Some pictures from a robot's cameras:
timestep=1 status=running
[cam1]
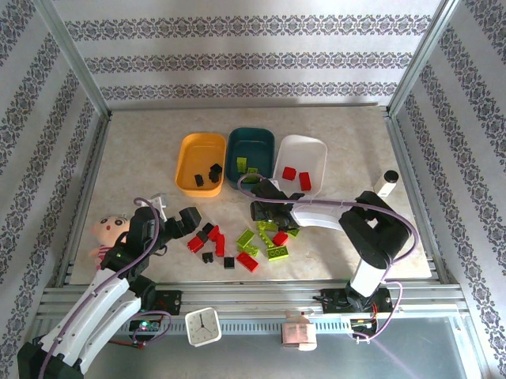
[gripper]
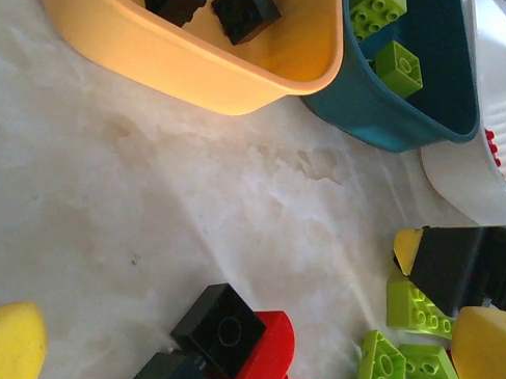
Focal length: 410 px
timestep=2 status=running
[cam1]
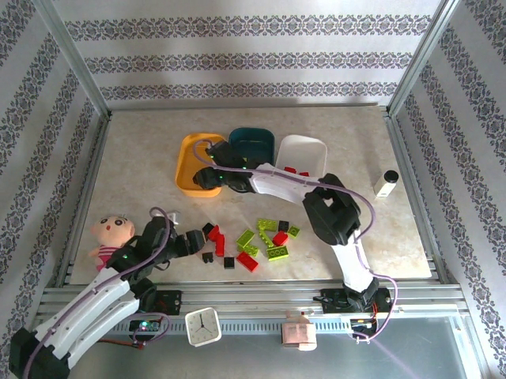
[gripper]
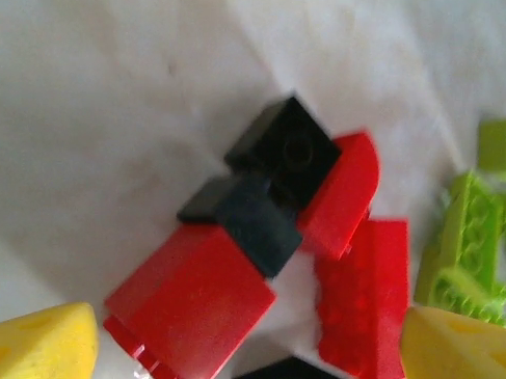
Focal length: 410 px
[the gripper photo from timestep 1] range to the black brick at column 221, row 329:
19 centimeters
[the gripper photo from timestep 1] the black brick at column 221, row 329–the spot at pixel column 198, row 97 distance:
12 centimeters
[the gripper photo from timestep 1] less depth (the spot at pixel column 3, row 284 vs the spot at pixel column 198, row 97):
the spot at pixel column 3, row 284
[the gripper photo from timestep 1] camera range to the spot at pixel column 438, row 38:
38 centimeters
